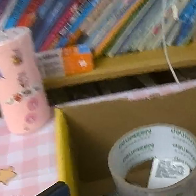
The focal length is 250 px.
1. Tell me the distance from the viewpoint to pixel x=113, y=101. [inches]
10.3 inches
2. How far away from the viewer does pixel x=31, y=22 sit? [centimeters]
50.2 centimeters
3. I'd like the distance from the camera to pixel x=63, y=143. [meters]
0.220 meters
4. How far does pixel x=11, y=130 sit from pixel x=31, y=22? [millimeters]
222 millimeters
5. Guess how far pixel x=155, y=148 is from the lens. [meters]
0.254 meters
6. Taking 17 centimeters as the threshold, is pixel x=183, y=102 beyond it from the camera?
yes
